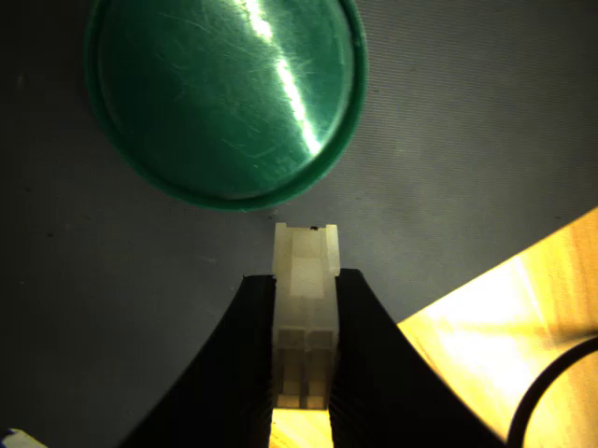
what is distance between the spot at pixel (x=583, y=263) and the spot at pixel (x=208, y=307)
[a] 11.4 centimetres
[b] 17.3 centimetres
b

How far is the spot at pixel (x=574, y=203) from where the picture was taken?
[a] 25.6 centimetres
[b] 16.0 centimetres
a

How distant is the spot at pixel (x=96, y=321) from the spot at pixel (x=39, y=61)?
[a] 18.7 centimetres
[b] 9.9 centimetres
b

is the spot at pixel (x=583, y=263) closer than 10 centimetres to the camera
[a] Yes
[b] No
b

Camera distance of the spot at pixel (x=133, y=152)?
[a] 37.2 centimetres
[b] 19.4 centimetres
b

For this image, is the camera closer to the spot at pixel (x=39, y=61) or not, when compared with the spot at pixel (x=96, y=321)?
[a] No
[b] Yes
b

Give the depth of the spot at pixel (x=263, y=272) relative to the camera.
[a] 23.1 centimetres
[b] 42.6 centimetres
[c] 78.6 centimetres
a

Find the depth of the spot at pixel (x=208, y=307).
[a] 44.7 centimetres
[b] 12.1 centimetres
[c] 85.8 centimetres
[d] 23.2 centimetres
d

